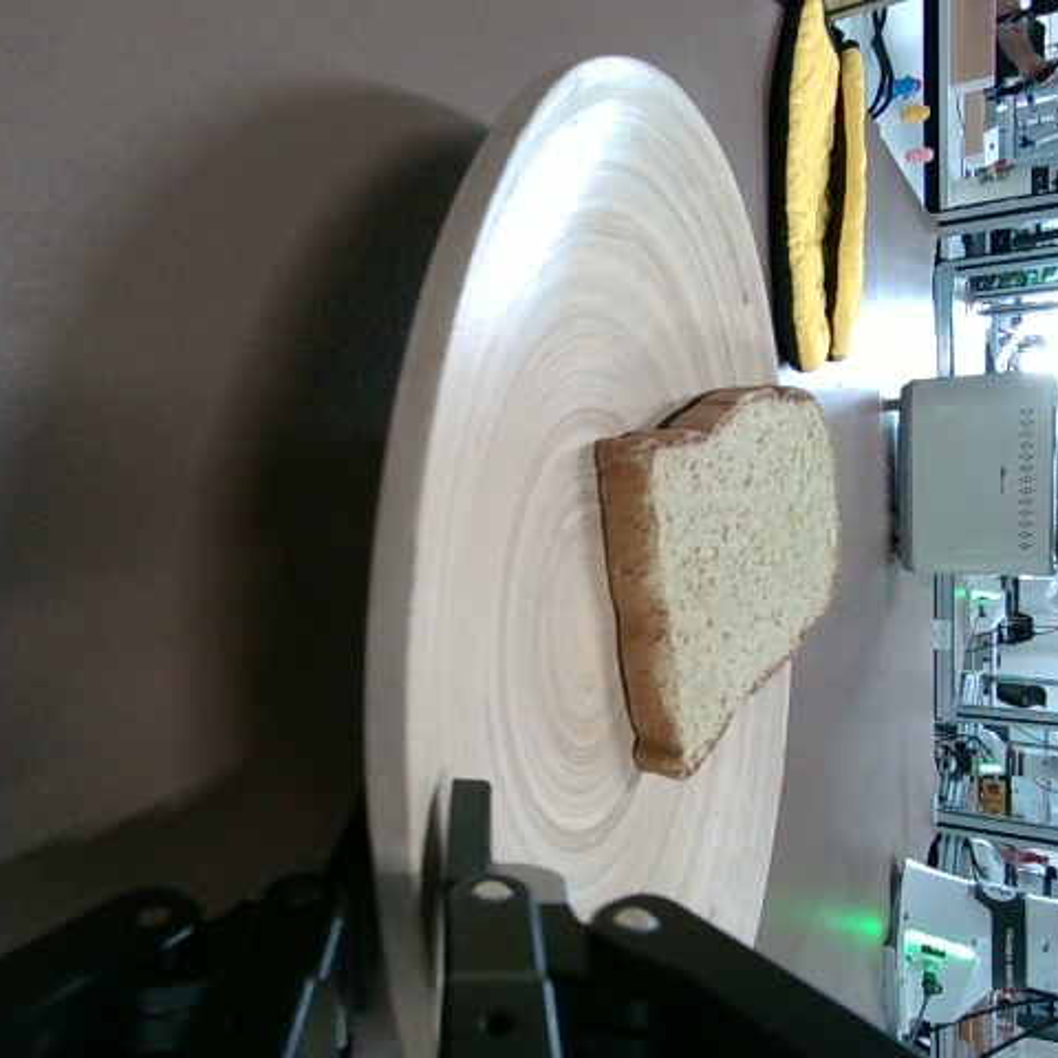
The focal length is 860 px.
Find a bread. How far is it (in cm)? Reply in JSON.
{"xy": [719, 501], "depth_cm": 27.9}
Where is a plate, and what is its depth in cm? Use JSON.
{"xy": [591, 296], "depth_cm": 23.7}
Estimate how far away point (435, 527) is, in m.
0.137
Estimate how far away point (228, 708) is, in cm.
16.3
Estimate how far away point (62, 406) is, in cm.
13.4
